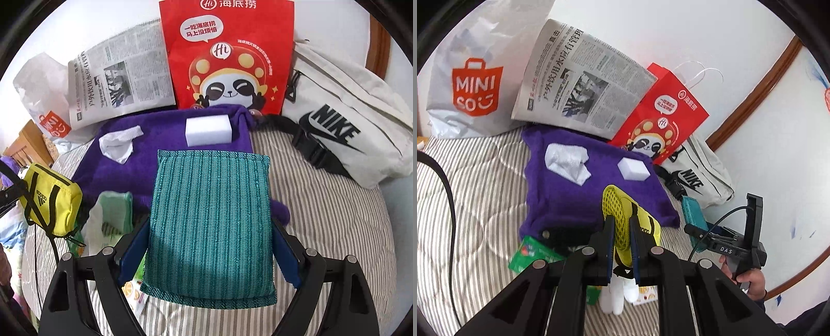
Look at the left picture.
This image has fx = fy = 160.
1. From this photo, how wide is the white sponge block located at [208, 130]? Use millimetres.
Around 81 mm, I'd say.
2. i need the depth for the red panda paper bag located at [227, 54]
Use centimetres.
I'd estimate 21.8 cm.
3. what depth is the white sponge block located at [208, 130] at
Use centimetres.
The camera is 26.7 cm from the white sponge block located at [208, 130].
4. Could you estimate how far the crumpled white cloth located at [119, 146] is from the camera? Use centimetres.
The crumpled white cloth located at [119, 146] sits about 28.2 cm away.
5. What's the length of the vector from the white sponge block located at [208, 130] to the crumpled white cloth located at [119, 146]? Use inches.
Close to 7.2 in.
